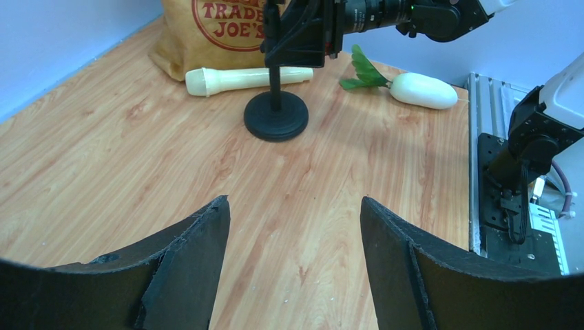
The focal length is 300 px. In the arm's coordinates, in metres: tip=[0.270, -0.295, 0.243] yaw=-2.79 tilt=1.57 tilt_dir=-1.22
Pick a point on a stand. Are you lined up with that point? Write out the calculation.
Stand: at (276, 110)
Where the gripper would land, going straight down: (280, 315)
Gap right in the picture ≈ -0.018 m
Gap up in the picture ≈ 0.309 m
Picture right, in the arm's axes = (cos(yaw), sin(yaw)) = (cos(-2.79), sin(-2.79)) = (-0.939, -0.344)
Picture up, in the arm's axes = (-sin(yaw), cos(yaw)) = (0.344, -0.939)
Move = gap right · picture right + gap up · picture up = -0.018 · (-0.939, -0.344) + 0.309 · (0.344, -0.939) = (0.123, -0.284) m
Goal = tip + move = (0.270, -0.295) + (0.123, -0.284) = (0.393, -0.579) m
Length of the move = √(0.123² + (-0.284)²) = 0.309 m
Lined up (within 0.02 m)? 0.309 ≥ 0.02, so no
